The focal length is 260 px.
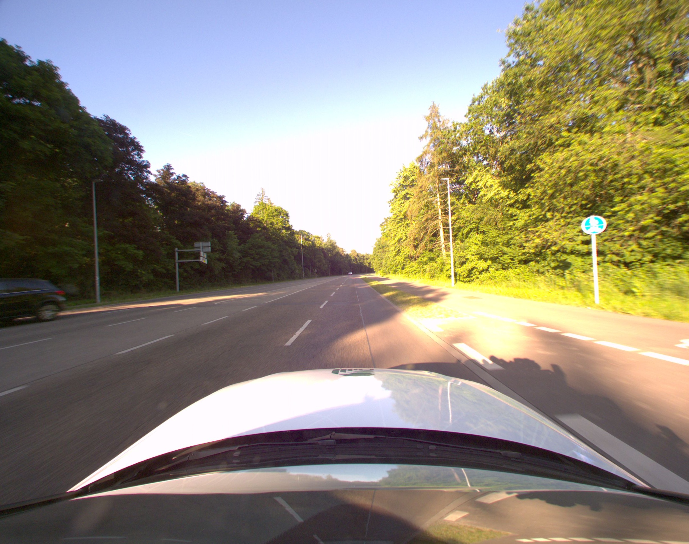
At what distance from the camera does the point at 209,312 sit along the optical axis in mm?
10665

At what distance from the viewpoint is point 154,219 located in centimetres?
3341

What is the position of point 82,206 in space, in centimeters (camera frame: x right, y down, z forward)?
(-2161, -510, 2088)

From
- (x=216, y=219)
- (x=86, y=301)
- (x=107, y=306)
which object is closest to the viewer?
(x=86, y=301)

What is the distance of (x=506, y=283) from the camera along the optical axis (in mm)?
14824

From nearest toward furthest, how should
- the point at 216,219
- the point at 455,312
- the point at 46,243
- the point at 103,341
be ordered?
1. the point at 103,341
2. the point at 455,312
3. the point at 46,243
4. the point at 216,219

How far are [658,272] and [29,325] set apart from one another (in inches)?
894

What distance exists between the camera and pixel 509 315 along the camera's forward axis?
26.4 ft

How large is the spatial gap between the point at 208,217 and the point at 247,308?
25753mm

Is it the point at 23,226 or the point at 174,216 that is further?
the point at 174,216

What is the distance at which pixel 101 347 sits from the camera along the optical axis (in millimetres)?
5572

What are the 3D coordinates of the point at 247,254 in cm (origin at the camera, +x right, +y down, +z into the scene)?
(-1722, -269, 4343)

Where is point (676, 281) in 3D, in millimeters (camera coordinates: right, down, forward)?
(10292, 360, 8113)

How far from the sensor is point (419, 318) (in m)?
8.61

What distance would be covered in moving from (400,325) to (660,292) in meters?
8.55

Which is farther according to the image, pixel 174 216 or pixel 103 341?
pixel 174 216

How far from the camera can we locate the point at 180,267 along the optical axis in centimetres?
2870

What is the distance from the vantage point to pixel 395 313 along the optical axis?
32.2 ft

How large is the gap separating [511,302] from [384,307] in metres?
5.16

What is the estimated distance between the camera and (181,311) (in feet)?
36.8

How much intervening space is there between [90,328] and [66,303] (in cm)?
416

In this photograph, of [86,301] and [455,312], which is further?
[86,301]

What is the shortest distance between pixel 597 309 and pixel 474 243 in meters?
14.0
